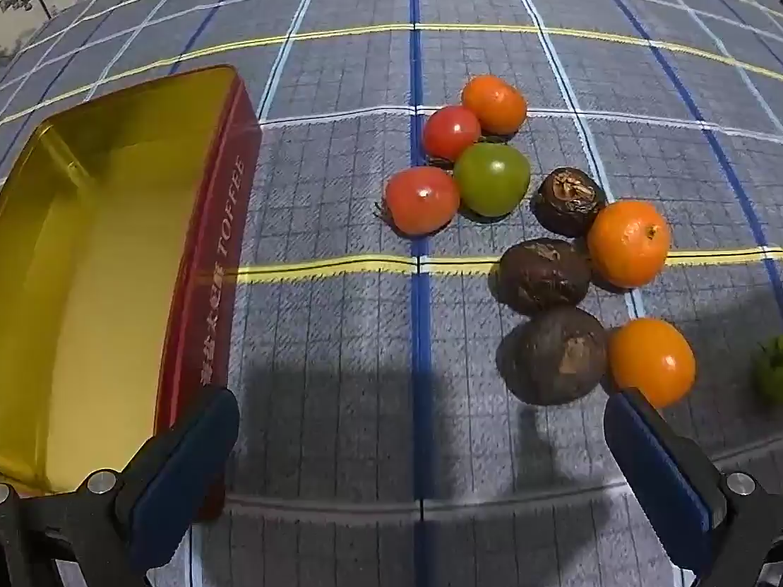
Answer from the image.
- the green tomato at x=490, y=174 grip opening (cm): 3.5
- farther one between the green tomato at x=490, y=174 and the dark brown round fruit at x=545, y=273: green tomato
